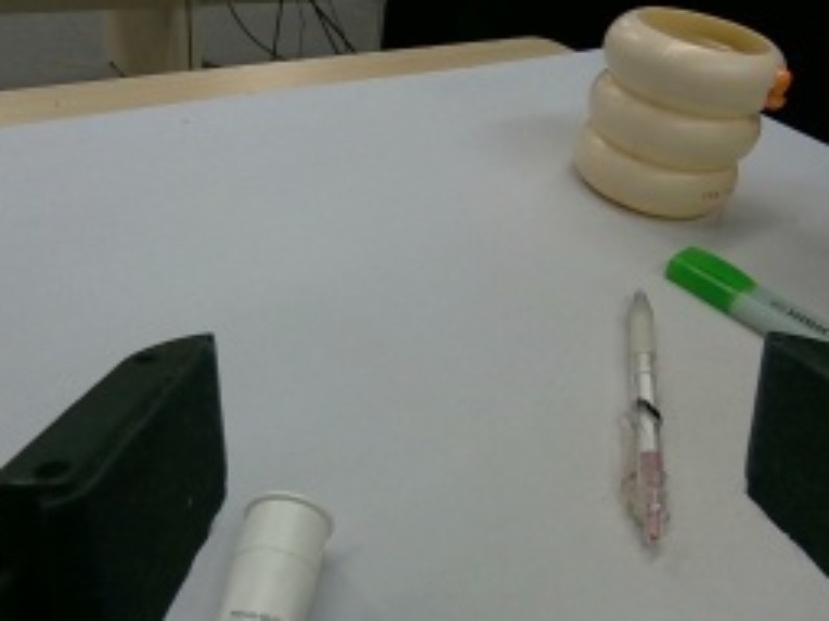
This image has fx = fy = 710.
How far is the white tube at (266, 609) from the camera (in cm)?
18.4
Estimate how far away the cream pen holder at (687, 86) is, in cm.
39.9
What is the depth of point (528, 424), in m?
0.27
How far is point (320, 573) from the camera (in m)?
0.21
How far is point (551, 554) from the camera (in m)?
0.23
